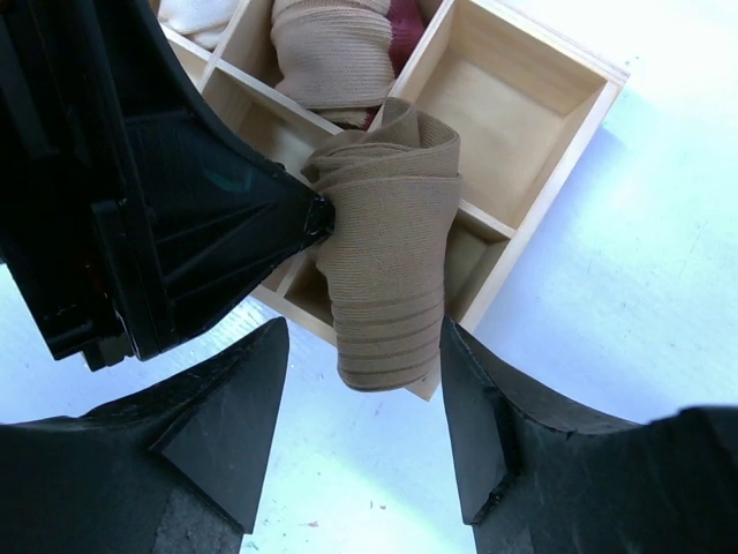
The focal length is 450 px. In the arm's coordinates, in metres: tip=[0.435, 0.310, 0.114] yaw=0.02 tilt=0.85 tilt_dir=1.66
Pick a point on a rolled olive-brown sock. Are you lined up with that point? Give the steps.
Rolled olive-brown sock: pixel (392, 254)
Going straight down, the gripper lands at: (368, 322)
Error right in the picture ~ 0.009 m
Error up in the picture ~ 0.026 m
Picture right, in the arm's axes = (cos(yaw), sin(yaw)) = (cos(0.02), sin(0.02)) = (1.000, 0.020)
Picture up, in the arm's axes = (-sin(yaw), cos(yaw)) = (-0.020, 1.000)
Move = error right * picture right + error up * picture up = 0.009 * (1.000, 0.020) + 0.026 * (-0.020, 1.000) = (0.008, 0.026) m
Target = tip + move = (0.435, 0.310) + (0.008, 0.026) = (0.443, 0.336) m
Distance to move = sqrt(0.008**2 + 0.026**2) = 0.027 m
Lined up (within 0.02 m)? 0.027 >= 0.02, so no
